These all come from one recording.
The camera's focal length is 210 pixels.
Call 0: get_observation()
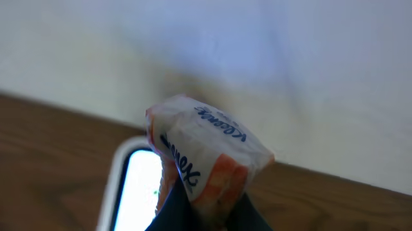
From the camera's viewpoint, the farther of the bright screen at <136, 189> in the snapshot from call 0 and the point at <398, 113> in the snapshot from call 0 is the point at <398, 113> in the snapshot from call 0.
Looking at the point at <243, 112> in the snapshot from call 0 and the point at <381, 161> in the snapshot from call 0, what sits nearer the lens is the point at <243, 112> in the snapshot from call 0.
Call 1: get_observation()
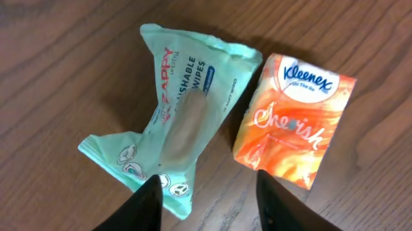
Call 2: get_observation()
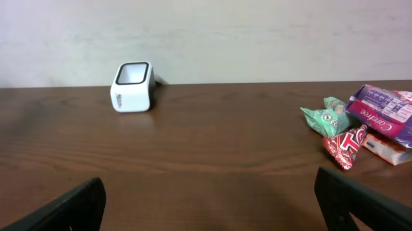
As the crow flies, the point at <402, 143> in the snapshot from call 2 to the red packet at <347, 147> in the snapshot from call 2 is 2.5 inches.
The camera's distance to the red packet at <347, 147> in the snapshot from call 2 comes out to 12.0 inches.
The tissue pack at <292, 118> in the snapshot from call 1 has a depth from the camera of 5.3 inches.
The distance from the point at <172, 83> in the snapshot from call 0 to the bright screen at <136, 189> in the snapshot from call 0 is 4.1 inches.
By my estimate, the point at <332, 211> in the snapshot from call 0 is 12.4 inches from the camera.
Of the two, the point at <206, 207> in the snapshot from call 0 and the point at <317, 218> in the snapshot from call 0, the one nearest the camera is the point at <206, 207> in the snapshot from call 0.
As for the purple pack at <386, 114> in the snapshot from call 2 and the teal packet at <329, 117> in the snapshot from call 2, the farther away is the teal packet.
